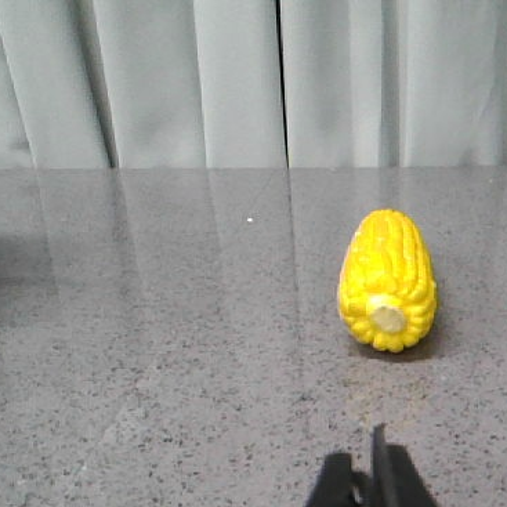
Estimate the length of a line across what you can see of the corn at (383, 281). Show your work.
True span ≈ 5.0 cm
Edges: (339, 281), (435, 281)
Span in the image = 435 - 339 = 96 px
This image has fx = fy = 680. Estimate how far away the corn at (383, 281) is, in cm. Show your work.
Depth = focal length × true span / span in the image = 680 × 5.0 / 96 = 35.4 cm
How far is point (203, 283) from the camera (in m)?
0.450
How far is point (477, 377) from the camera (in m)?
0.330
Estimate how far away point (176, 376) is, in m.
0.337
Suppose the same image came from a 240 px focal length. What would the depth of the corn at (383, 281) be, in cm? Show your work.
Depth = focal length × true span / span in the image = 240 × 5.0 / 96 = 12.5 cm
